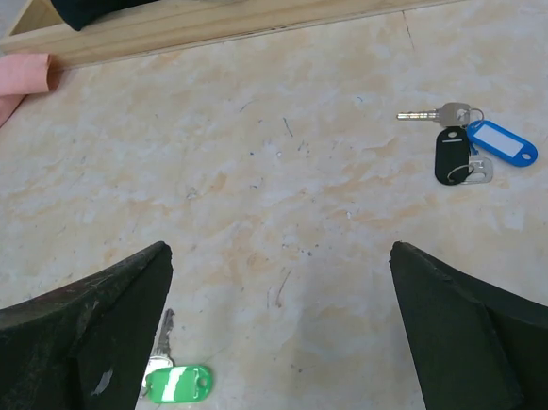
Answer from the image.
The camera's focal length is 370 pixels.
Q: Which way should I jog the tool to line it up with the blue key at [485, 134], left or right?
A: Right
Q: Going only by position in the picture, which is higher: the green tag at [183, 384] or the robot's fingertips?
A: The robot's fingertips
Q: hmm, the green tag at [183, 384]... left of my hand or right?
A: Left
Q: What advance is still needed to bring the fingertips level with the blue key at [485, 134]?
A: 120 millimetres
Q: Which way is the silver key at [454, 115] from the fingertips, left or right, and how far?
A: Right: 126 millimetres
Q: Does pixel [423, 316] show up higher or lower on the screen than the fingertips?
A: Lower
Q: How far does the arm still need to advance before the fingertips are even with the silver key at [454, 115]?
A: 147 millimetres
